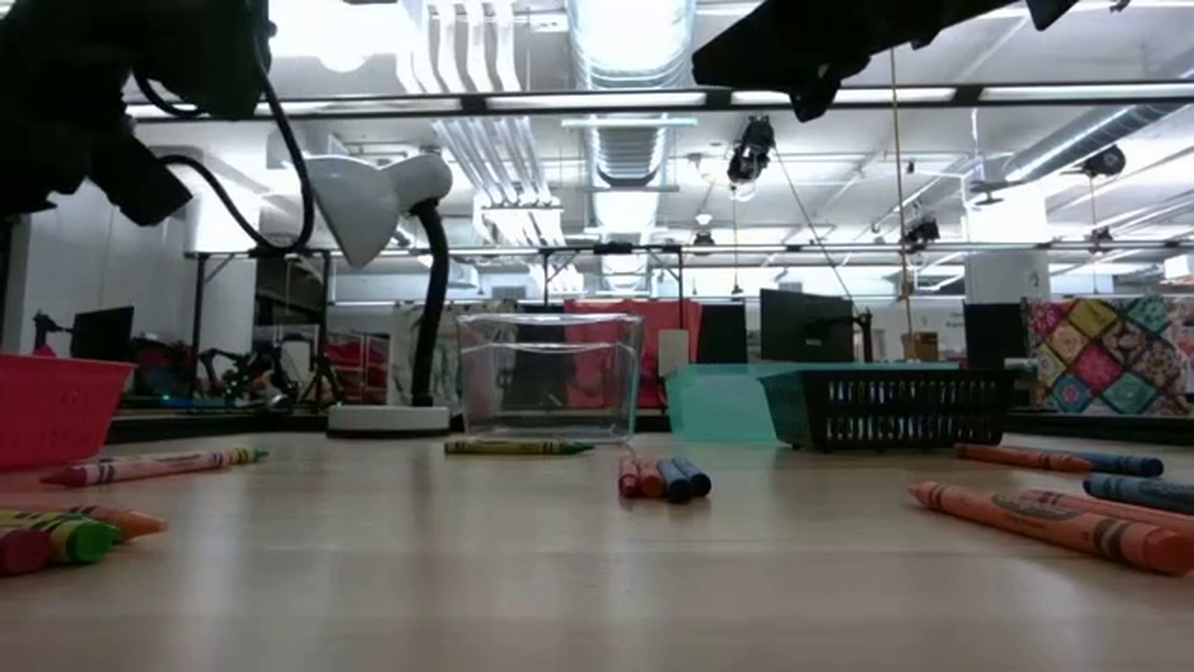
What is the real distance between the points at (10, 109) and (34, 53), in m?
0.079
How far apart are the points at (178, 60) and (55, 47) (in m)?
0.074
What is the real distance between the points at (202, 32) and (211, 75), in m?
0.022
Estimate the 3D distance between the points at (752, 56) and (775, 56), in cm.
1.3
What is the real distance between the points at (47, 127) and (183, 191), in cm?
10.0
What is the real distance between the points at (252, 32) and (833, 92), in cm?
37.1
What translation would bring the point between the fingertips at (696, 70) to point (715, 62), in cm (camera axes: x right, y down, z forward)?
0.9, 0.2, -1.5
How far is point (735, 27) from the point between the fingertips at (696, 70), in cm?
3.3
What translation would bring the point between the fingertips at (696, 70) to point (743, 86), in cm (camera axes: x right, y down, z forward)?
3.2, 0.6, 1.0
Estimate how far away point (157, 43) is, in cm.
32.3
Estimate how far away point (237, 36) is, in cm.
34.3
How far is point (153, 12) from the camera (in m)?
0.320
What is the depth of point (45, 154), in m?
0.287
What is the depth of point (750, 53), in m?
0.361
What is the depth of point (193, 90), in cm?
34.2
